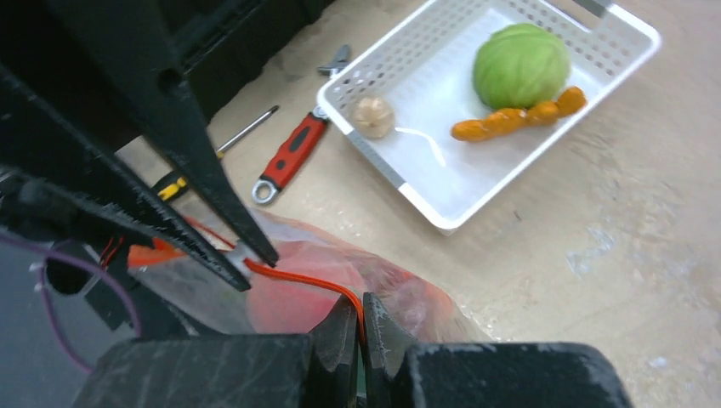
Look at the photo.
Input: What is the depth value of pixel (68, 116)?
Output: 9.3 centimeters.
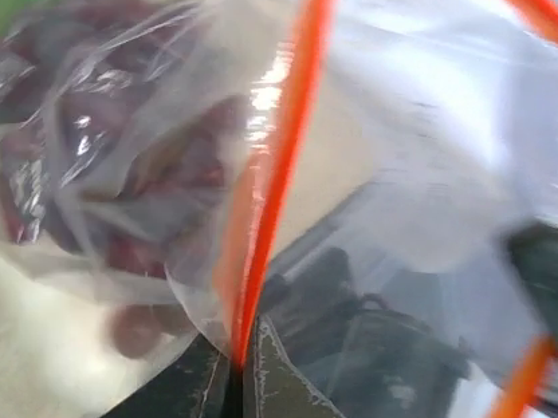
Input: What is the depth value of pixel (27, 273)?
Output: 30.5 centimeters.
